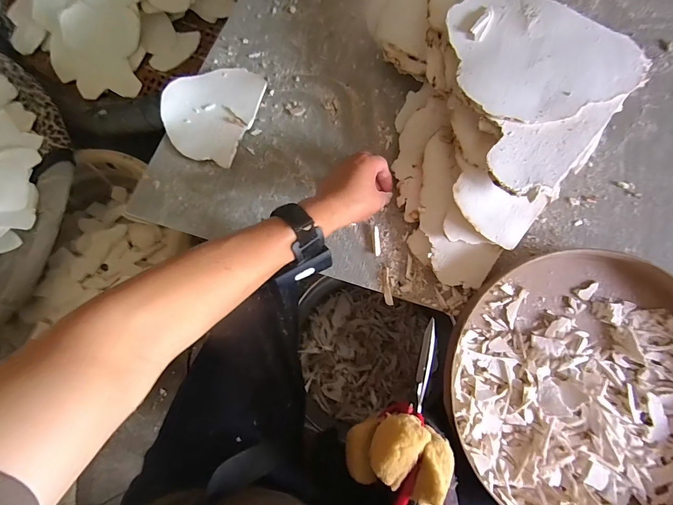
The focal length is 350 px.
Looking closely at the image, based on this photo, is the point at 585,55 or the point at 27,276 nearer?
the point at 585,55

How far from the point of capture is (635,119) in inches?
18.68

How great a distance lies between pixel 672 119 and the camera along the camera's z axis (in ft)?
1.559

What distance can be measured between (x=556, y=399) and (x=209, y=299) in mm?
377

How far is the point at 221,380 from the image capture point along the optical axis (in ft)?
1.505

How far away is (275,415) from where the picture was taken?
446 millimetres

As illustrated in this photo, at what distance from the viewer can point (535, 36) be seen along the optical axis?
397 mm

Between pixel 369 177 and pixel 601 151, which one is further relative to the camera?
pixel 601 151

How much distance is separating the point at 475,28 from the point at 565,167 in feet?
0.635

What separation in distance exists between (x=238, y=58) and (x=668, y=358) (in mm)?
680

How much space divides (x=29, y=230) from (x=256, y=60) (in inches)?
24.22

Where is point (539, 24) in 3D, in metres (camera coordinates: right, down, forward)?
(0.236, -0.266, 0.398)

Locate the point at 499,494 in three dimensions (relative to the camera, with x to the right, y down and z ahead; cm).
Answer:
(17.5, 26.0, 37.8)

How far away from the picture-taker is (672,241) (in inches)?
17.15

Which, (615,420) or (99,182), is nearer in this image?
(615,420)

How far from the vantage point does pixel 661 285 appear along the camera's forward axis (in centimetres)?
39.2

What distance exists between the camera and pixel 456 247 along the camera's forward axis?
1.366 feet

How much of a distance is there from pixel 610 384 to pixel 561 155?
0.264 m

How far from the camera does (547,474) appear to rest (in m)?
0.375

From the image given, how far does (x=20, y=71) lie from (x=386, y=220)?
3.252 feet

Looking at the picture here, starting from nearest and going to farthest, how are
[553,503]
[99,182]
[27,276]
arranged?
[553,503]
[27,276]
[99,182]

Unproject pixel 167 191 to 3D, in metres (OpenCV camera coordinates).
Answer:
(-0.223, -0.082, 0.476)

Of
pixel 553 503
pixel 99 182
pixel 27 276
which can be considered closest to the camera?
pixel 553 503
